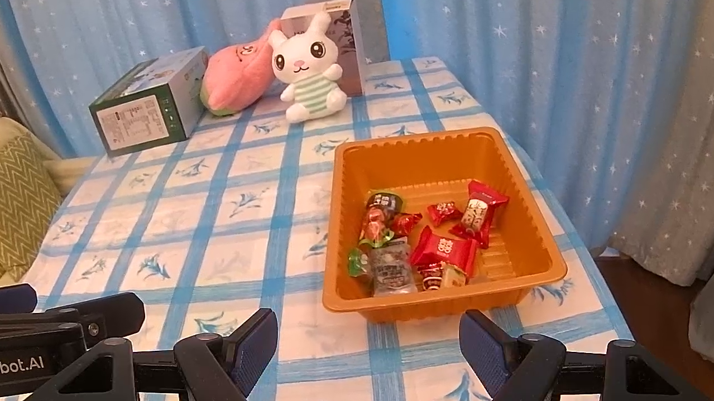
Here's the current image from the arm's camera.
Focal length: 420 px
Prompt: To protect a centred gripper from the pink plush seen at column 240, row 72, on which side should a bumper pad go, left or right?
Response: left

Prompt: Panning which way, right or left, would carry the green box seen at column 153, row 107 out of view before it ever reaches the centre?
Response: right

